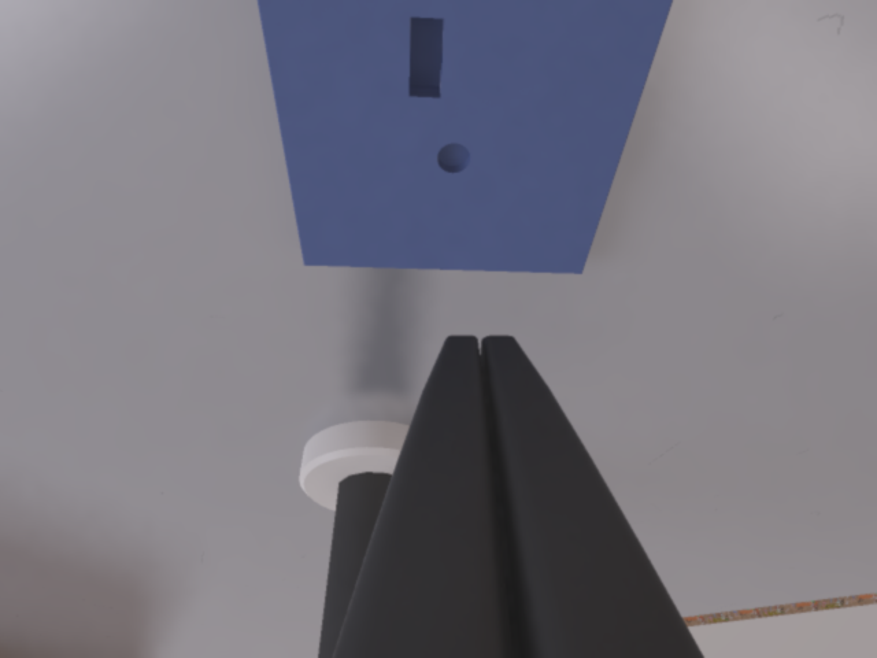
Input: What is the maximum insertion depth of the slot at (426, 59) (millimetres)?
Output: 8
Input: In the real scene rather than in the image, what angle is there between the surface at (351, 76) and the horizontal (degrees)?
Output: 0
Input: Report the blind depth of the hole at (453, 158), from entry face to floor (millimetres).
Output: 4
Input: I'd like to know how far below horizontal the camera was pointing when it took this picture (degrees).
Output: 42
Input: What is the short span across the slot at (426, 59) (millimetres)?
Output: 9
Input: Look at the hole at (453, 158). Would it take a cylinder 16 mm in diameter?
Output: no
